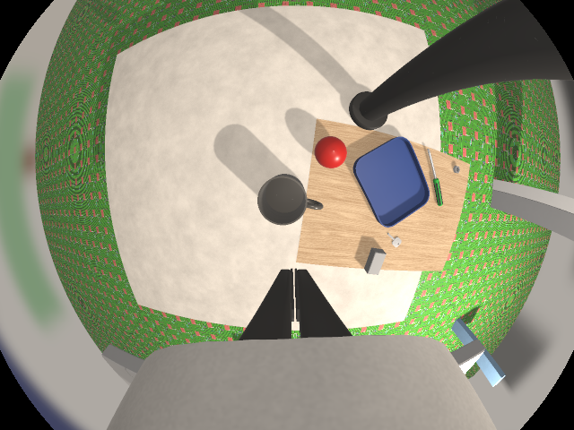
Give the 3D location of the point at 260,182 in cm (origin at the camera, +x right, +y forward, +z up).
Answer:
(-5.9, 43.6, 7.3)

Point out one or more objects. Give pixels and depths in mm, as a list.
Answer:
- ball [330, 152]: 350 mm
- screwdriver [436, 183]: 398 mm
- mug [284, 200]: 439 mm
- block [375, 261]: 441 mm
- key [395, 241]: 454 mm
- tray [392, 181]: 417 mm

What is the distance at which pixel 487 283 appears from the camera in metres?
1.342

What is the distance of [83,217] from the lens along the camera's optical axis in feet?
4.374

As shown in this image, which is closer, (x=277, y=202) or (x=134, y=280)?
(x=277, y=202)

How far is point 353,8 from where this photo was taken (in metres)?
0.814

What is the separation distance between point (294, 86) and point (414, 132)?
1.014 ft

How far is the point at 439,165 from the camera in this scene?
40.0 centimetres

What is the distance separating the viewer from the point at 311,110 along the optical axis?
15.35 inches

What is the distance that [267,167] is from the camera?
427 millimetres

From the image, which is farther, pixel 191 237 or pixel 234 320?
pixel 234 320

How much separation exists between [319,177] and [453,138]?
141.0 cm

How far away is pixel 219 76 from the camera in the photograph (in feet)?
1.222

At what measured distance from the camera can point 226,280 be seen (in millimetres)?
507

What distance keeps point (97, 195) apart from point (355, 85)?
2169 millimetres

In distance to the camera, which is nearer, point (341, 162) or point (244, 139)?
point (341, 162)

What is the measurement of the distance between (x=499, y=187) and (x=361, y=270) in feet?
5.884

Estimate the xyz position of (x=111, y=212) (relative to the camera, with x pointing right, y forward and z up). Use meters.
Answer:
(-0.584, 0.475, 0.007)
